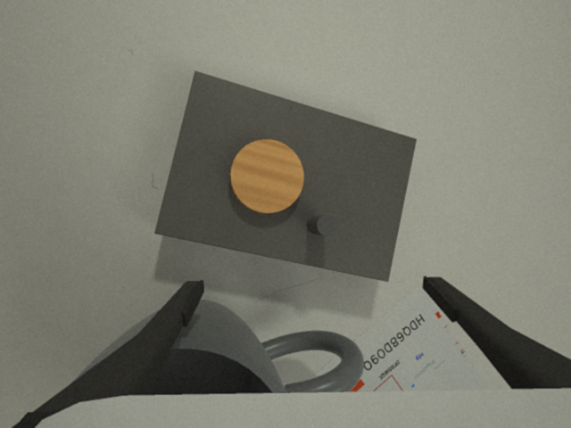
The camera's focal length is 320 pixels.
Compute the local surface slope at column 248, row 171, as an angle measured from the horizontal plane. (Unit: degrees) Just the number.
0

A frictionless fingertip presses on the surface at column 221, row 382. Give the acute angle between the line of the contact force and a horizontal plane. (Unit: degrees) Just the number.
90

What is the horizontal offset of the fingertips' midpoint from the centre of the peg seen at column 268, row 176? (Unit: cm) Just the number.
4.8

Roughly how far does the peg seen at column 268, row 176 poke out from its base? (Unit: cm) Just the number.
0.7

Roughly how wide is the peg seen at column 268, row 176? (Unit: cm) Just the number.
3.7

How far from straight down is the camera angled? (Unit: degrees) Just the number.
12

